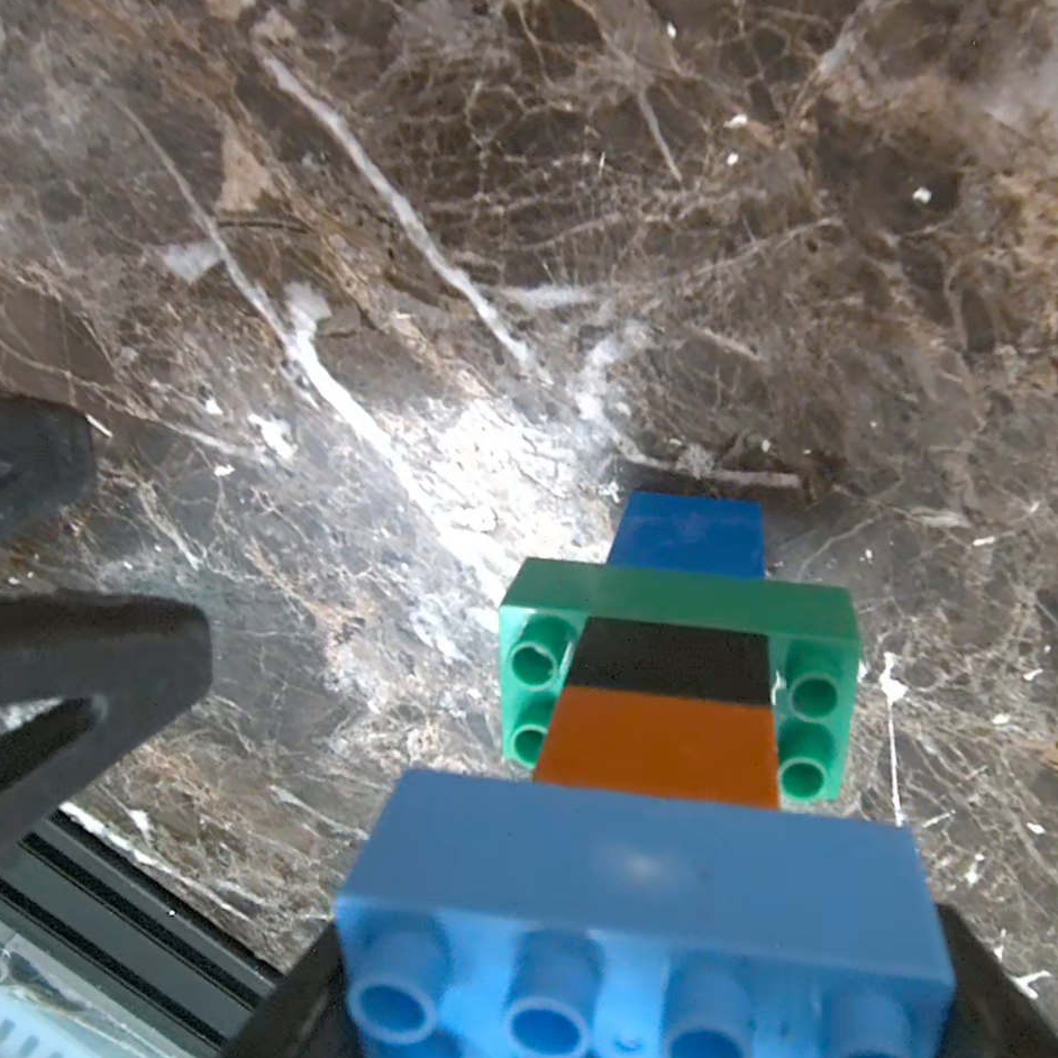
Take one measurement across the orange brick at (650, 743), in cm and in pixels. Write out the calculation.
True span ≈ 3.1 cm
Edges: (548, 732), (776, 758)
Span in the image = √((776 - 548)² + (758 - 732)²) = 229 px
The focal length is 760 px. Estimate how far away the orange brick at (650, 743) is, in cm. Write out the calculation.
Depth = focal length · true span / span in the image = 760 · 3.1 / 229 = 10.3 cm
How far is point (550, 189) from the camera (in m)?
0.16
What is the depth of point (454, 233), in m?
0.17
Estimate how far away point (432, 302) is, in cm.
17.5
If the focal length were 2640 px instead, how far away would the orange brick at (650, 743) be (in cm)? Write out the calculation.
Depth = focal length · true span / span in the image = 2640 · 3.1 / 229 = 35.7 cm
